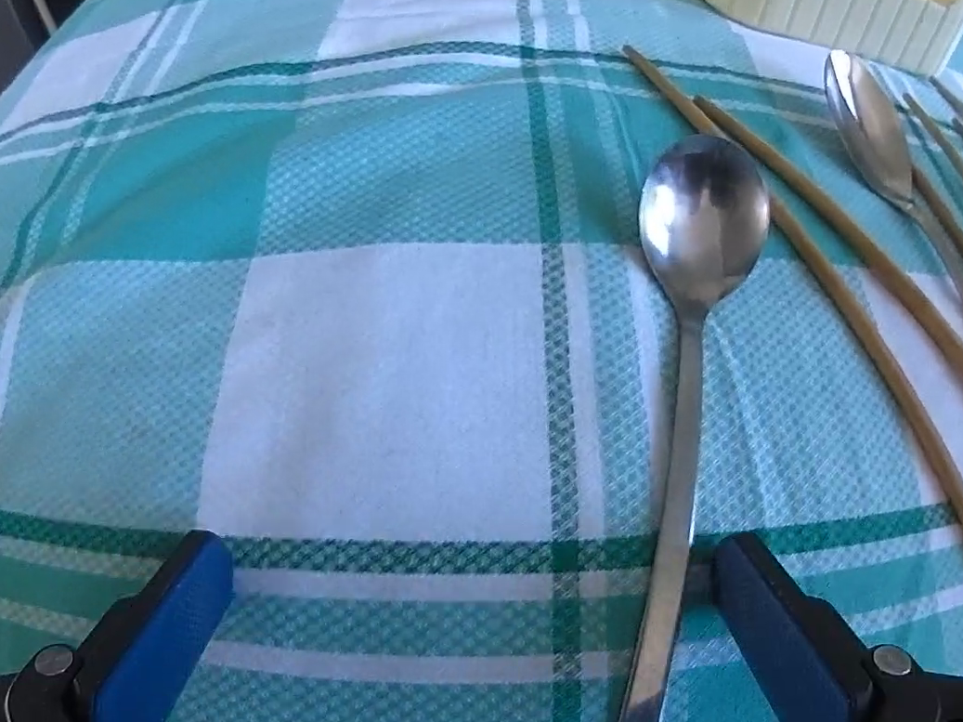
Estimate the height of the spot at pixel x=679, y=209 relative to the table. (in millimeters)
Its height is 21 mm.
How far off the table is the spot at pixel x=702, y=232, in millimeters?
It's 19 mm up.
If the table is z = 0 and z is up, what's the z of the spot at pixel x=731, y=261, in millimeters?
Its height is 16 mm.
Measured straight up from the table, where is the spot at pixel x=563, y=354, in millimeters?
It's 0 mm up.
